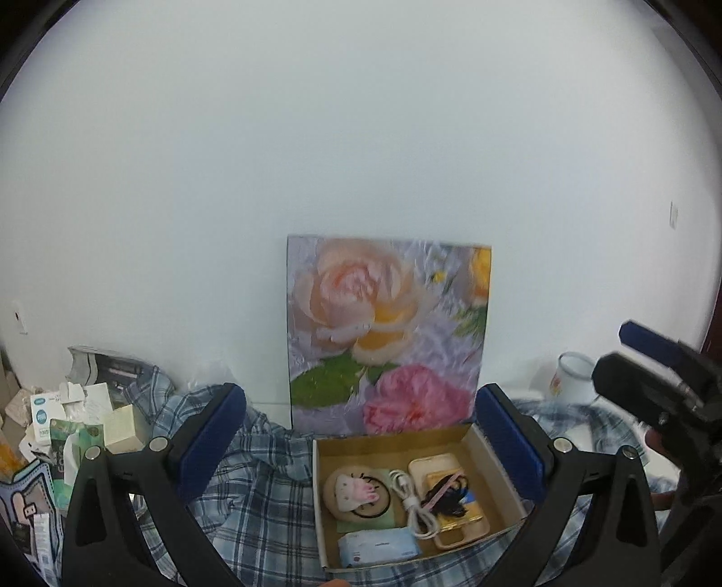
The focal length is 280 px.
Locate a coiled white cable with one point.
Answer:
(412, 504)

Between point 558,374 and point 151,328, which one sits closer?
point 151,328

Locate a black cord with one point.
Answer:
(446, 495)

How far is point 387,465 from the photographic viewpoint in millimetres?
338

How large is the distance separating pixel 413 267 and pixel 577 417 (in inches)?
17.09

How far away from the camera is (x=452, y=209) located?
0.374 metres

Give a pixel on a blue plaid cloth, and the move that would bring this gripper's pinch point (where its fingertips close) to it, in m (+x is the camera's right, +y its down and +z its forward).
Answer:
[253,510], offset (-0.123, 0.202, 0.106)

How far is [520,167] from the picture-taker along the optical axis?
1.182 feet

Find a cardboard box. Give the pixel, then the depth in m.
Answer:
(489,470), 0.305 m

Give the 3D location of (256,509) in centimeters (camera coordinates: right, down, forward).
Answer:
(-12.2, 23.7, 24.1)

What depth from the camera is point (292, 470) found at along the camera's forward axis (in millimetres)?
307

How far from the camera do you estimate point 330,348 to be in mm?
377

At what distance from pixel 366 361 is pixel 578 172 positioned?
0.537 meters

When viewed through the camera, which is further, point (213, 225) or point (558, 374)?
point (558, 374)

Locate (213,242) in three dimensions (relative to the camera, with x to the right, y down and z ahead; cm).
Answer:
(-20.8, -8.7, 34.6)

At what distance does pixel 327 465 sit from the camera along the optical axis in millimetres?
328

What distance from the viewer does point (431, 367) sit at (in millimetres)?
395

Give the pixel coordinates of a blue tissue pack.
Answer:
(378, 544)

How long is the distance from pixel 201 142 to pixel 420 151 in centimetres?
31.2

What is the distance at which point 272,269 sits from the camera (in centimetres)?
37.2

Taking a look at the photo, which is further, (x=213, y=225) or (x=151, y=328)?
(x=151, y=328)

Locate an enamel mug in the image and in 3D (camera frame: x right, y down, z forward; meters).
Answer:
(570, 377), at (0.399, 0.139, 0.404)

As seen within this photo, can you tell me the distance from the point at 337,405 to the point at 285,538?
210 millimetres
